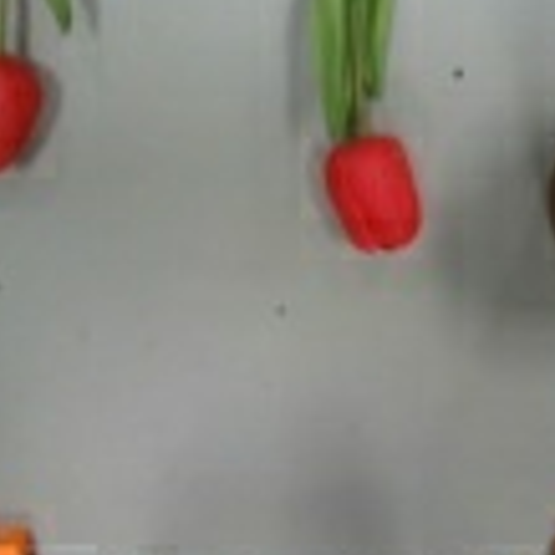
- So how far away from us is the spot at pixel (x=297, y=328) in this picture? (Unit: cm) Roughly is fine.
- 34 centimeters
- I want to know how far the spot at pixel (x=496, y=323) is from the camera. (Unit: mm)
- 339 millimeters
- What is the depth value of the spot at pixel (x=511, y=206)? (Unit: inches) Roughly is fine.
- 13 inches
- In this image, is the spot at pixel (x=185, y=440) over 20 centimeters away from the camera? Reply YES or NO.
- YES
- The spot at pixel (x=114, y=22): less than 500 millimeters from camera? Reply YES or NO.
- YES
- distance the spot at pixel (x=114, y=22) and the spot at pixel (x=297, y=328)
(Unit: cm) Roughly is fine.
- 14 centimeters
